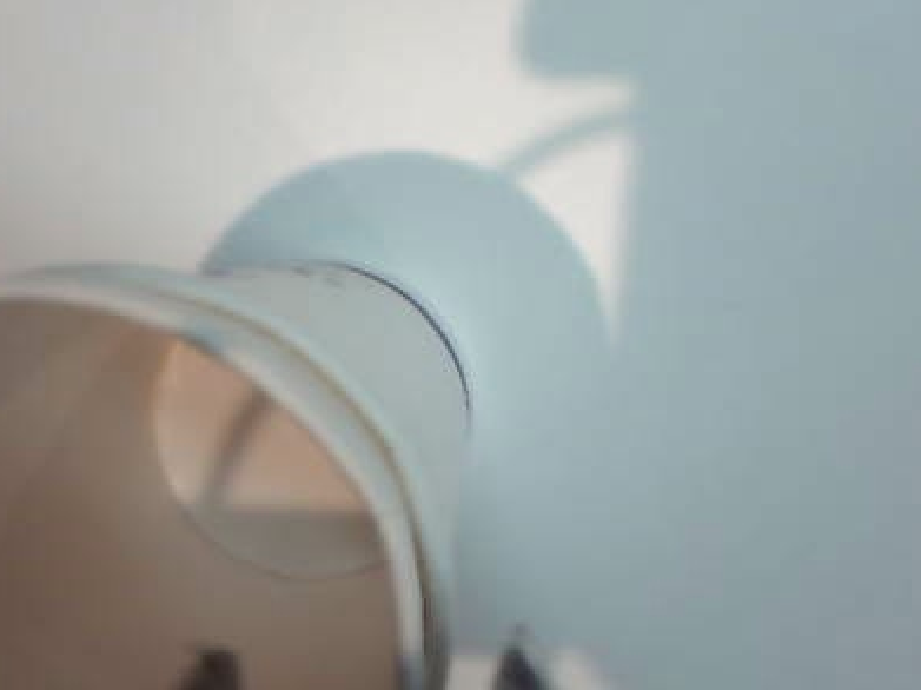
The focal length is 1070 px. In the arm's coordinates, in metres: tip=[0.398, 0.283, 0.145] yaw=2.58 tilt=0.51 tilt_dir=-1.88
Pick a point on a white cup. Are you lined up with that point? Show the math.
White cup: at (38, 488)
Going straight down, the gripper lands at: (507, 414)
Gap right in the picture ≈ -0.058 m
Gap up in the picture ≈ -0.001 m
Picture right, in the arm's axes = (cos(yaw), sin(yaw)) = (cos(2.58), sin(2.58)) = (-0.846, 0.533)
Picture up, in the arm's axes = (-sin(yaw), cos(yaw)) = (-0.533, -0.846)
Move = gap right × picture right + gap up × picture up = -0.058 × (-0.846, 0.533) + (-0.001) × (-0.533, -0.846) = (0.050, -0.030) m
Goal = tip + move = (0.398, 0.283) + (0.050, -0.030) = (0.448, 0.253) m
Length of the move = √(0.050² + (-0.030)²) = 0.058 m
Lined up (within 0.02 m)? 0.058 ≥ 0.02, so no
